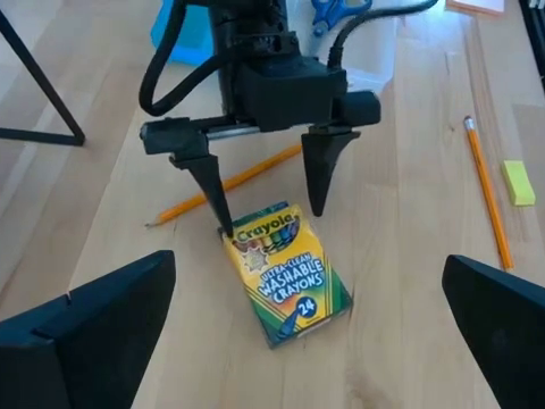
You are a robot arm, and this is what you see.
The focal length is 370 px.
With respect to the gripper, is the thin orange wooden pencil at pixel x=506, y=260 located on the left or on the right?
right
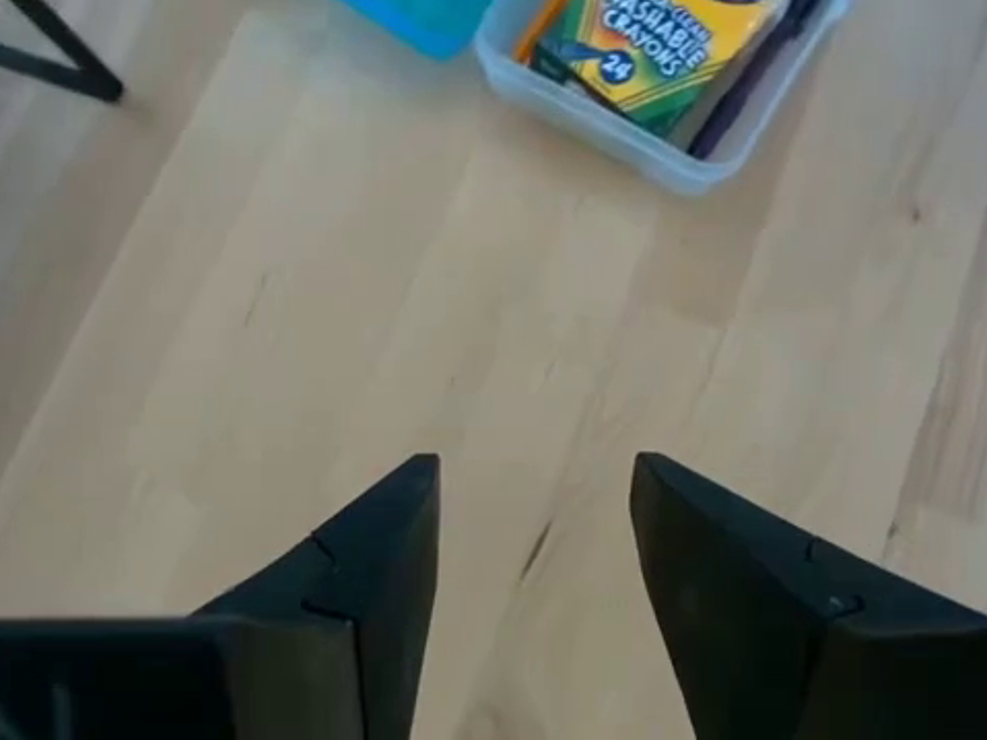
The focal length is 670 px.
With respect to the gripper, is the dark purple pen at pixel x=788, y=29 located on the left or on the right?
right
